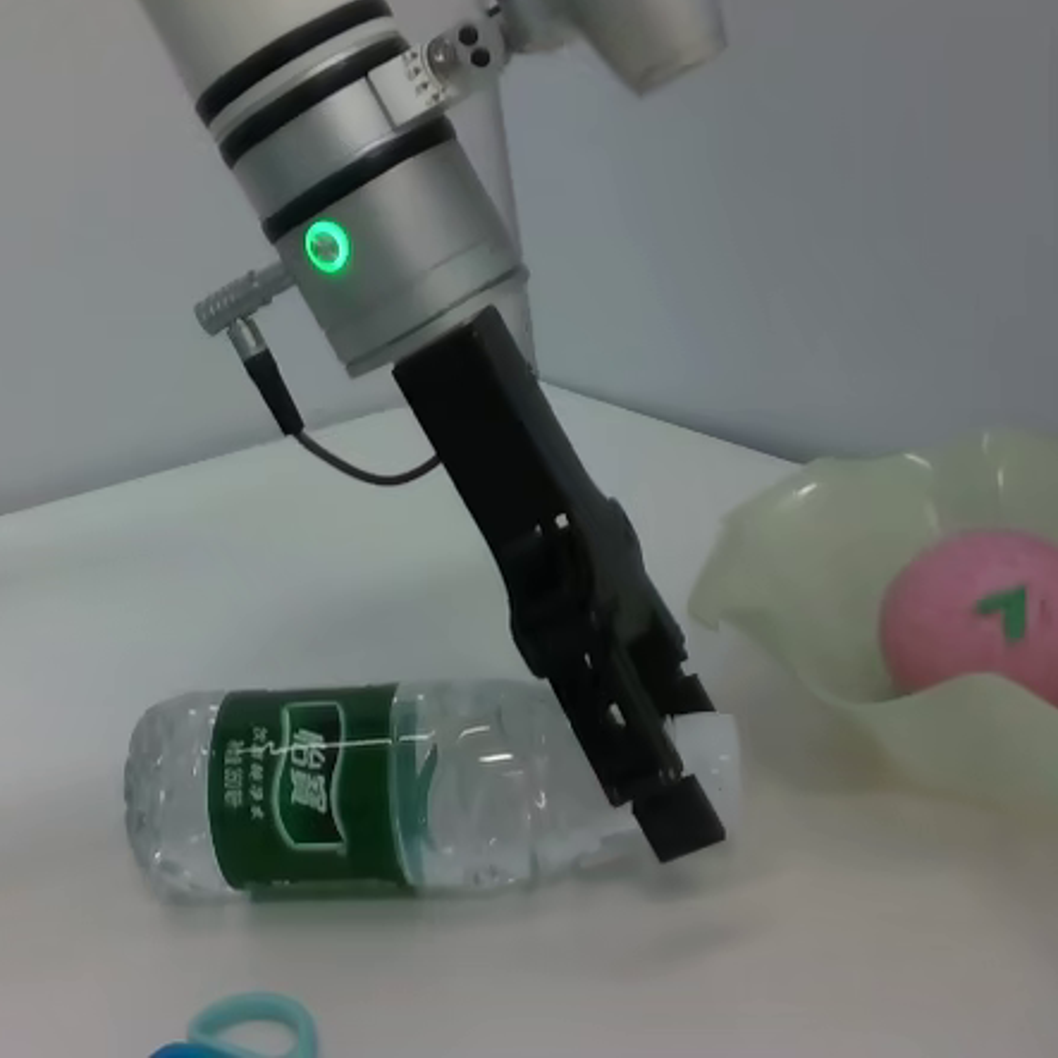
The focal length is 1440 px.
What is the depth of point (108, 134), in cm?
82.5
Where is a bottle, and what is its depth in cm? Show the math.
Pixel: (428, 789)
Edges: (378, 687), (387, 887)
Size in pixels = √((387 - 378)² + (887 - 687)²) = 200 px
True size ≈ 5.7 cm
Depth = focal length × true size / size in pixels = 1440 × 5.7 / 200 = 41.0 cm
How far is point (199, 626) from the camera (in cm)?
64.9
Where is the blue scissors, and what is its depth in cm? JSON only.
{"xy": [249, 1009], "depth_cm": 39.3}
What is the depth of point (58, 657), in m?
0.641
